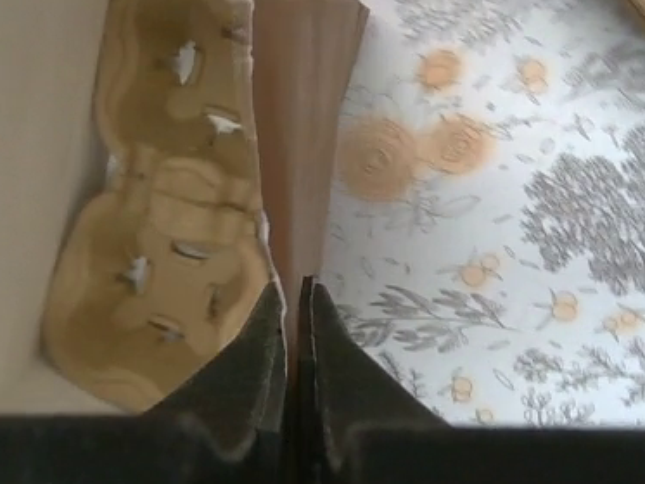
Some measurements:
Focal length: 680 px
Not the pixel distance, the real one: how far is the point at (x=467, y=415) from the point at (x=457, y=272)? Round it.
approx 8 centimeters
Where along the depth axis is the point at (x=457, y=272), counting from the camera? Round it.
Looks like 36 centimeters.
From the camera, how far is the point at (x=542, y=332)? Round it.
About 35 centimeters.
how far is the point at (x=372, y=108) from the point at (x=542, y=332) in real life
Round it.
Close to 14 centimeters.
